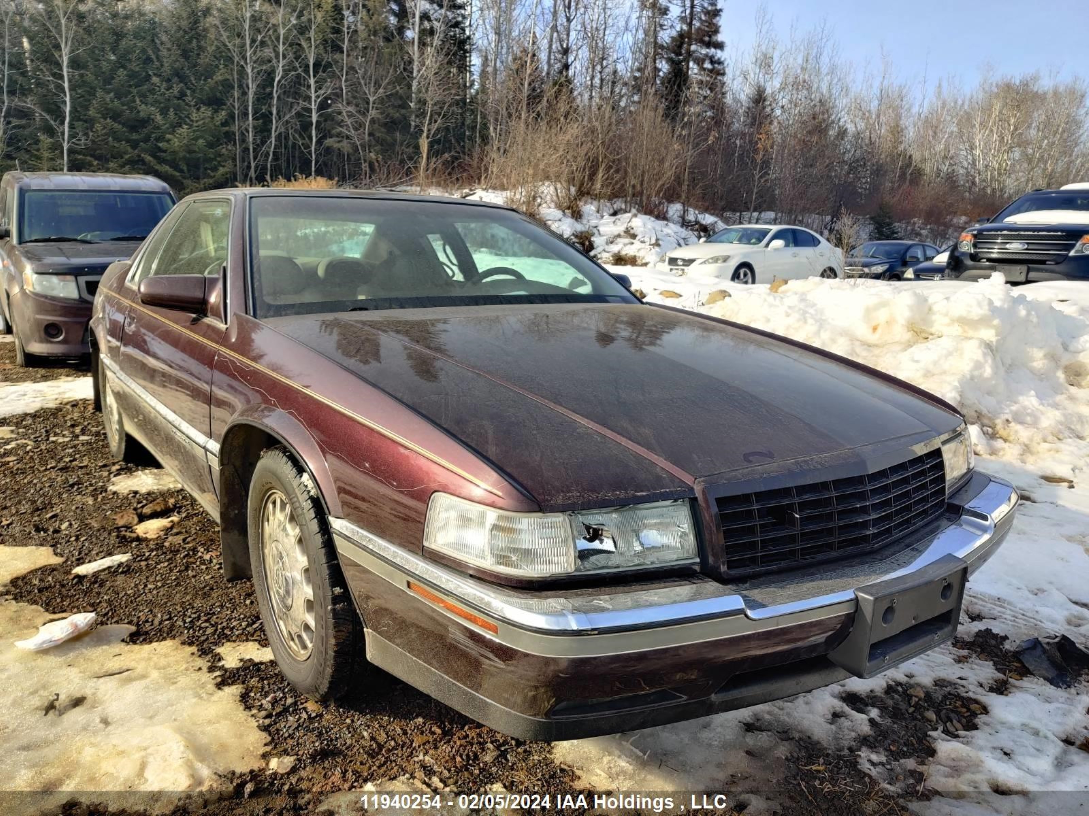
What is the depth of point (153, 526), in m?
3.453
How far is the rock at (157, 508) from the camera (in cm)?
363.9
